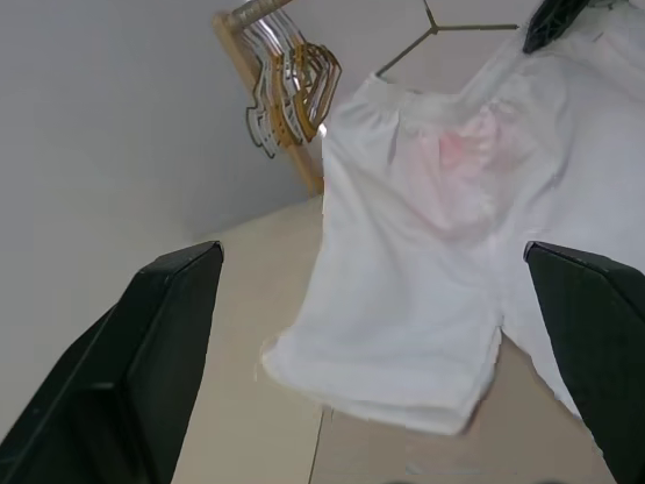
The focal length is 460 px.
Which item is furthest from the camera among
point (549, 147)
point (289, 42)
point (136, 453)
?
point (289, 42)

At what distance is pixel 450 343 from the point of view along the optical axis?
14.90 inches

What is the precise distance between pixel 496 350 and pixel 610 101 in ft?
0.722

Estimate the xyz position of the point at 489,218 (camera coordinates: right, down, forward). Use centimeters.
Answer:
(14.8, -2.1, 40.3)

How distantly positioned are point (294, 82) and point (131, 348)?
2.143ft

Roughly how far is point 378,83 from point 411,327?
0.754 ft

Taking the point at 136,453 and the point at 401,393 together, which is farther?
the point at 401,393

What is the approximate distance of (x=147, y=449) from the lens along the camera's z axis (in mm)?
67

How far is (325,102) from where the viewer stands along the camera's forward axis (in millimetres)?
730

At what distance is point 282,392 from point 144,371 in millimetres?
399

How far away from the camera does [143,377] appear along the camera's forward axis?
6.5 centimetres

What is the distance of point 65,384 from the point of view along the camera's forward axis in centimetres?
6.1

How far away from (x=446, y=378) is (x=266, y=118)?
1.452 feet

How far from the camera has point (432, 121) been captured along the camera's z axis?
41.9 centimetres

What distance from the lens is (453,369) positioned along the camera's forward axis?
1.186 feet

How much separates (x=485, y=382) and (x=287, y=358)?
0.616ft

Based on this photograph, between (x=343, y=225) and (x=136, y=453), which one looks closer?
(x=136, y=453)

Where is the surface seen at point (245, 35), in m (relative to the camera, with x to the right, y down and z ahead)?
(-0.119, -0.322, 0.710)

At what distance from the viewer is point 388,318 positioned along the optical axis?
41.9cm

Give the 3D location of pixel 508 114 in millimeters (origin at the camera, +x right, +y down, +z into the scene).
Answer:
(160, -110, 390)

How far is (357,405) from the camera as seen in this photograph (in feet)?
1.269

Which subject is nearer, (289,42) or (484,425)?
(484,425)

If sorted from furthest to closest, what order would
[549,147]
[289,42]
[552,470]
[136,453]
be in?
[289,42], [549,147], [552,470], [136,453]
